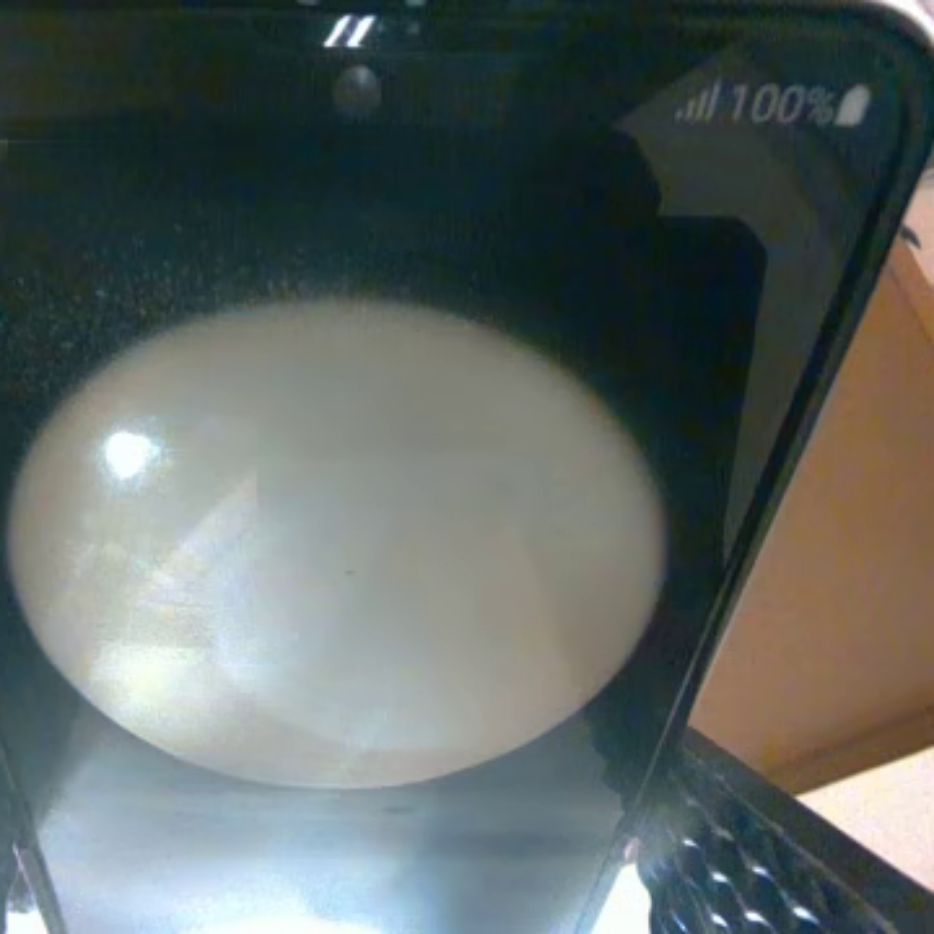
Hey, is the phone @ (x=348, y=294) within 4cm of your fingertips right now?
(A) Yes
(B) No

B

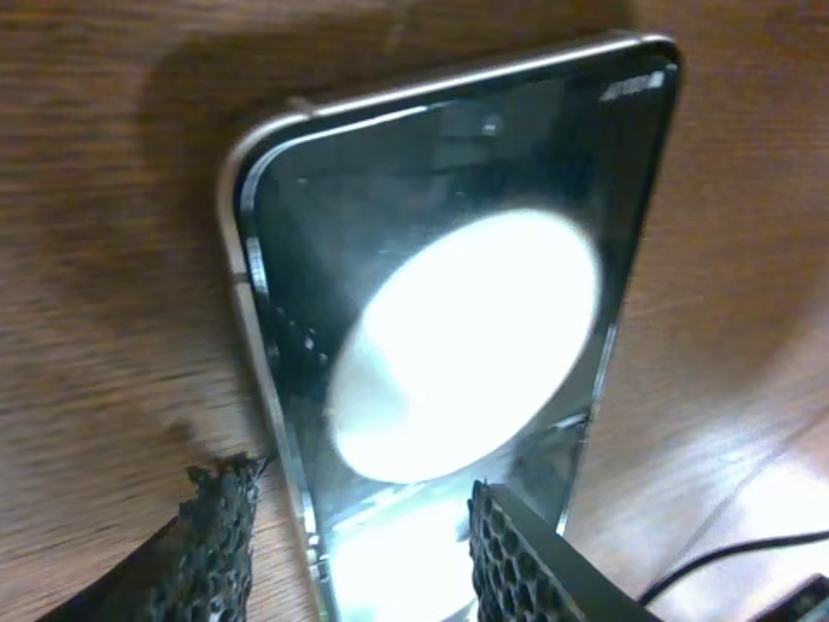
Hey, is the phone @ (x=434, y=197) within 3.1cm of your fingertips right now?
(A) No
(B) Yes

A

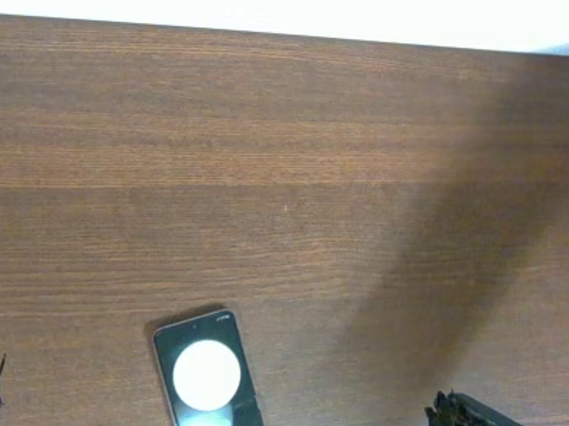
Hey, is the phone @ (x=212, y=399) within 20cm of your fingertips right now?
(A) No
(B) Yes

A

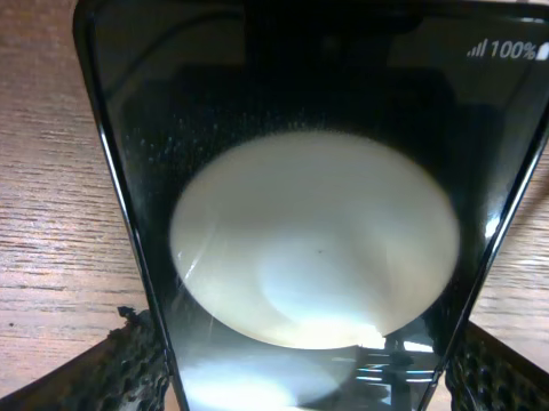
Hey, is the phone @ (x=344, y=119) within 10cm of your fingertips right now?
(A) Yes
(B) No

A

